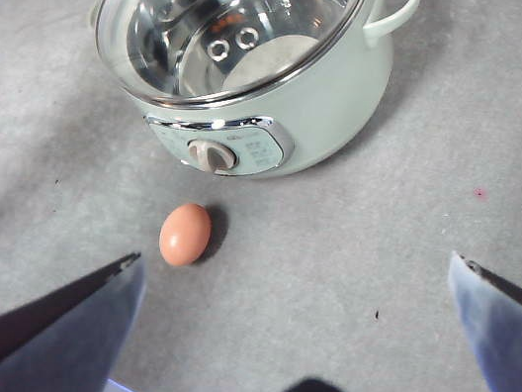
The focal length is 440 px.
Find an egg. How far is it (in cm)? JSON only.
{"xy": [186, 234], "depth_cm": 39.4}
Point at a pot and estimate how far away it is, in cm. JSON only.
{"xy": [329, 91], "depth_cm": 33.9}
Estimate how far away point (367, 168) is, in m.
0.412
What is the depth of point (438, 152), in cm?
40.0
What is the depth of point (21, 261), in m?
0.471
